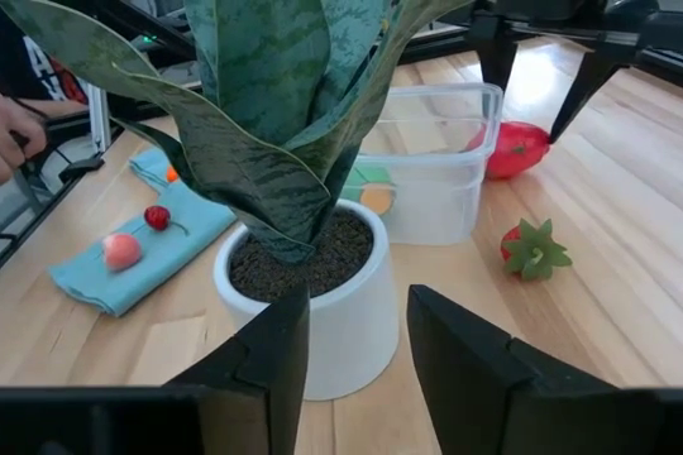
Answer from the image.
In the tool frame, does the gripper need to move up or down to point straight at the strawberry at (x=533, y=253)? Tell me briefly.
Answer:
It's down.
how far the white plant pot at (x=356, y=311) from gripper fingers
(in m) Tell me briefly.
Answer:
The gap is 0.089 m.
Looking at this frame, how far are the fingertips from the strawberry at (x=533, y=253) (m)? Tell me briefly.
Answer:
Close to 0.193 m.
